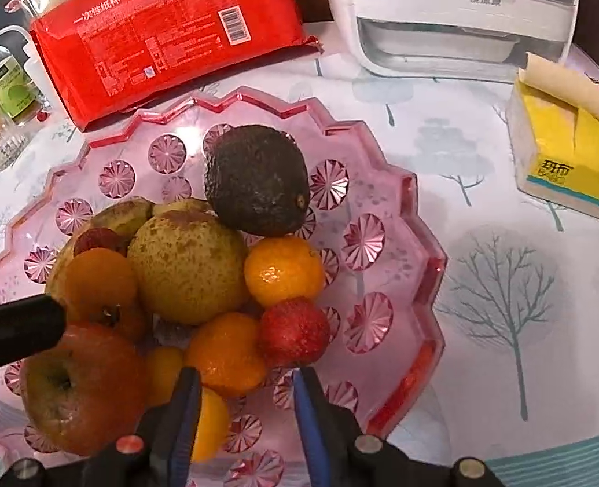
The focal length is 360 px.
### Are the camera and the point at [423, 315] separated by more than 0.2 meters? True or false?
False

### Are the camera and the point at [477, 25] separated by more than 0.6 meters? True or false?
False

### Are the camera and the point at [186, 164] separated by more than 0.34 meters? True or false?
False

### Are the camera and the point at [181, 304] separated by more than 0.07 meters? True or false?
True

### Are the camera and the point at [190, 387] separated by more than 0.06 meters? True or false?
True

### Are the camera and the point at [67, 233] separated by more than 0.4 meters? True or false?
False

